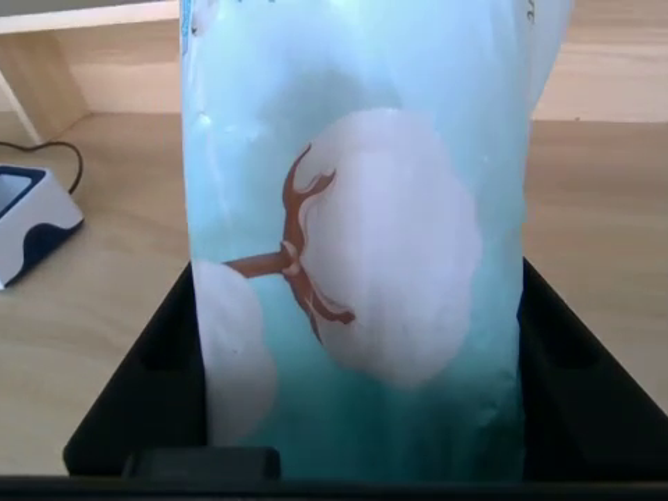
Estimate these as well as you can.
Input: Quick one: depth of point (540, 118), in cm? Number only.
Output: 52.3
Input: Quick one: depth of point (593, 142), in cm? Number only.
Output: 48.4
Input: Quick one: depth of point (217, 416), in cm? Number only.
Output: 8.5
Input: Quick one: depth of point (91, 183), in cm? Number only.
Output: 56.3
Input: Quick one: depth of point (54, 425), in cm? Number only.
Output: 31.9
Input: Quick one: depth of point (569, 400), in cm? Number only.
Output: 7.7
